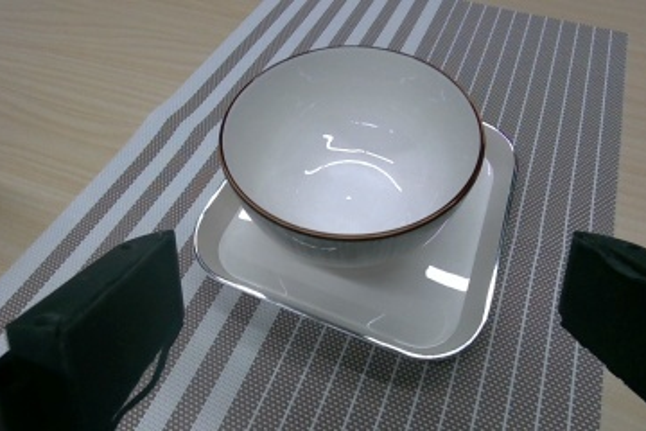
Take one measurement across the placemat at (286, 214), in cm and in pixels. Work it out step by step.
Real size ≈ 32.5 cm
Endpoints: (63, 214), (612, 214)
Size in pixels = 612 − 63 = 549 px
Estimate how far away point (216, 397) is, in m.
0.177
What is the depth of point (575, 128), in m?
0.261
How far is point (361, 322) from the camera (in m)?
0.192
